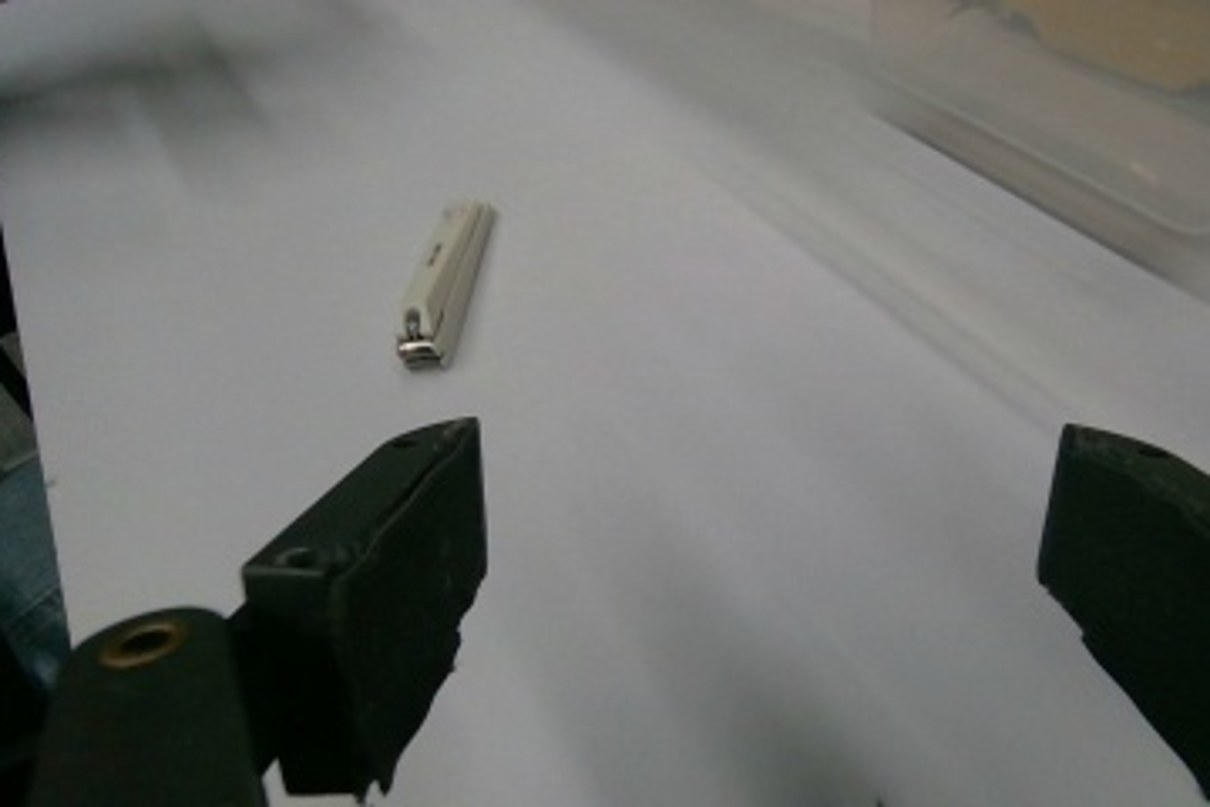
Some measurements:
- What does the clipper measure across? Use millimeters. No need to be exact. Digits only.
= 17
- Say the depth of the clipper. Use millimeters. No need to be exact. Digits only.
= 219
